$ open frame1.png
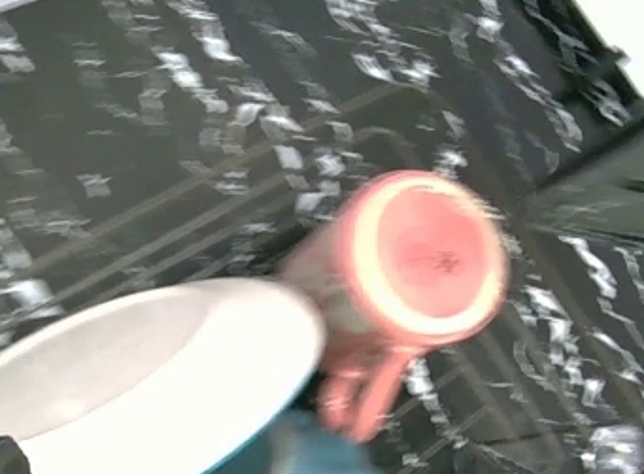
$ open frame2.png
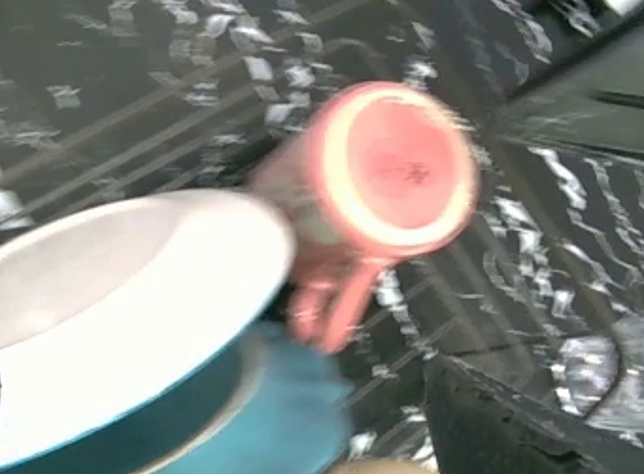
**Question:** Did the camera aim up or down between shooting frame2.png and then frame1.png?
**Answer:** up

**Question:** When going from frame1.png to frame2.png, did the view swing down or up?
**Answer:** down

